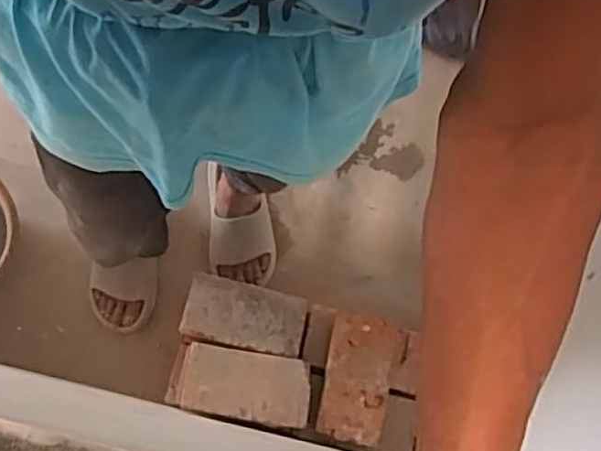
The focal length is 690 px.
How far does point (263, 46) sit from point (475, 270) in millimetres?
188

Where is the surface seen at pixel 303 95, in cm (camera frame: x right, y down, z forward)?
(0.2, -8.9, 47.0)

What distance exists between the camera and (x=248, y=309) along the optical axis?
1118mm

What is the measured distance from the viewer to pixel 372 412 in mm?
1095

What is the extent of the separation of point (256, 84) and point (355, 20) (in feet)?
0.467

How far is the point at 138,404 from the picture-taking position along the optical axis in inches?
39.82

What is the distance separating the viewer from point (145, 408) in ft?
3.316

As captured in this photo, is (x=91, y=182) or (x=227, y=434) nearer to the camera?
(x=91, y=182)

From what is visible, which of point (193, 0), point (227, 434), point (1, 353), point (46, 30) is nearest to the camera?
point (193, 0)

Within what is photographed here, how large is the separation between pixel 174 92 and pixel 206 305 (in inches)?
28.40

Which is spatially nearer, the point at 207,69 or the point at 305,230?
the point at 207,69

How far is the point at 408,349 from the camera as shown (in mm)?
1161

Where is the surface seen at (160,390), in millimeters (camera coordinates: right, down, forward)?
(-240, 280, 1182)

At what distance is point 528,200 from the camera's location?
1.056 feet

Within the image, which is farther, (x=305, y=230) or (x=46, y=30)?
(x=305, y=230)

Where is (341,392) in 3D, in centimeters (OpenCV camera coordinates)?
(6.0, 25.6, 109.6)

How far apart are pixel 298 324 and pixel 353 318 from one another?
8.8 centimetres

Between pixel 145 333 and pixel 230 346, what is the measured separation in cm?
20.4

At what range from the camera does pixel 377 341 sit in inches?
43.92

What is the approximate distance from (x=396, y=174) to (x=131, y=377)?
61.5 cm

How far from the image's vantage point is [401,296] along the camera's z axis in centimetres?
126.3

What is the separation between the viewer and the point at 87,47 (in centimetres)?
41.3

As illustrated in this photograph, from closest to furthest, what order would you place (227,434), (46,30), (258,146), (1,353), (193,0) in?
(193,0) → (46,30) → (258,146) → (227,434) → (1,353)
